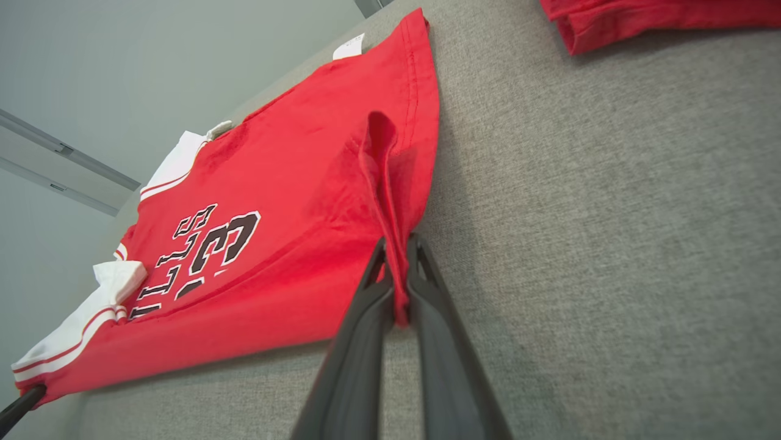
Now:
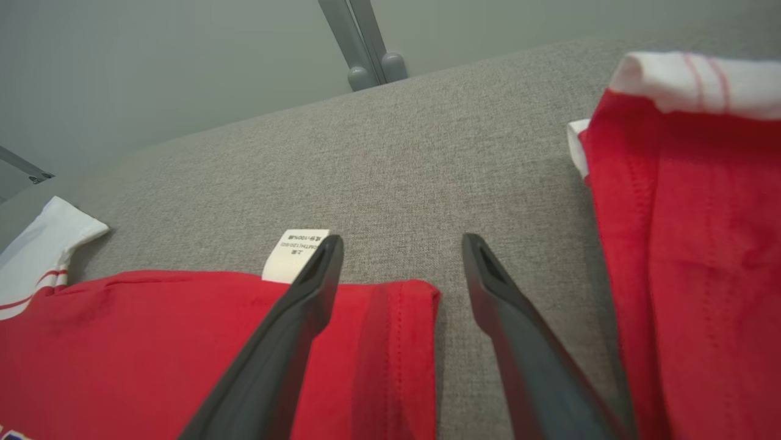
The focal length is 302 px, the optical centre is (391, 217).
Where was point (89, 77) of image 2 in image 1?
[181, 94]
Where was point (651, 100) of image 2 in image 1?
out of view
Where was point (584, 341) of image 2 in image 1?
[528, 18]
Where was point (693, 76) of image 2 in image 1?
out of view
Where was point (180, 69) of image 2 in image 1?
[245, 68]
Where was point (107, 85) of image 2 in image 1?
[195, 97]
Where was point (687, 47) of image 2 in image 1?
out of view
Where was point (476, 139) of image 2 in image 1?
out of view
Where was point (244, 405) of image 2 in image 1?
on the gripper
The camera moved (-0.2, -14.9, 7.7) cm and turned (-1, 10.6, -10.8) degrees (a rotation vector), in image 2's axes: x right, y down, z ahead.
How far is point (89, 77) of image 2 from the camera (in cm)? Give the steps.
Same point in image 1: (181, 94)
Lens distortion: too large to triangulate
Depth ≈ 51.7 cm
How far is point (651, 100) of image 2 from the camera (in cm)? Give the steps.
Same point in image 1: out of view, so can't triangulate
Depth ≈ 8.4 cm
